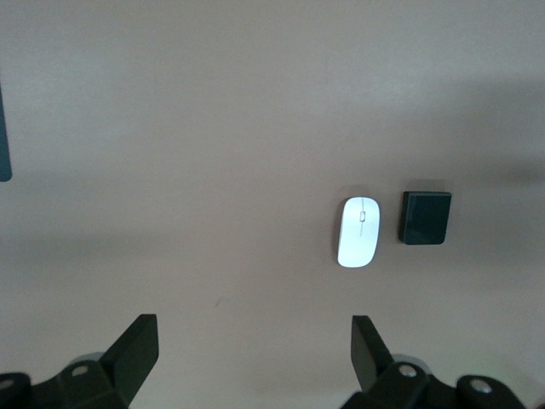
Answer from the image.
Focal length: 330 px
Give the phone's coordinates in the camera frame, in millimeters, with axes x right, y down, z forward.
(235, 18, 517)
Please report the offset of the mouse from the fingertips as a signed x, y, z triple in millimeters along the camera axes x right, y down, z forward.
(135, -28, 328)
